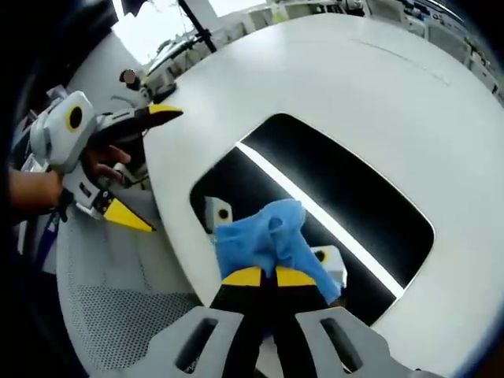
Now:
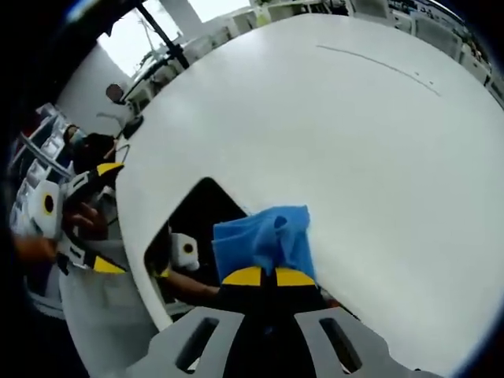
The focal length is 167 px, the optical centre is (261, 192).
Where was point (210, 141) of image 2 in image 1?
[275, 96]
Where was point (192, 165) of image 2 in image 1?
[258, 113]
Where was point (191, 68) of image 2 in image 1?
[225, 49]
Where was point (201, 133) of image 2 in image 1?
[261, 90]
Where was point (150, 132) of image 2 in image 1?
[190, 96]
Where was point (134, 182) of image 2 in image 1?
[173, 136]
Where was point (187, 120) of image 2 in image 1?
[239, 82]
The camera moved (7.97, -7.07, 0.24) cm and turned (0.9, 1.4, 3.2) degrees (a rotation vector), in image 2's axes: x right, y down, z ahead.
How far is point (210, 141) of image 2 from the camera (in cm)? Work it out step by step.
In image 1: (275, 96)
Lens distortion: too large to triangulate
Depth ≈ 22.2 cm
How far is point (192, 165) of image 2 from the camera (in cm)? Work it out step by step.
In image 1: (258, 113)
Lens distortion: too large to triangulate
Depth ≈ 21.5 cm
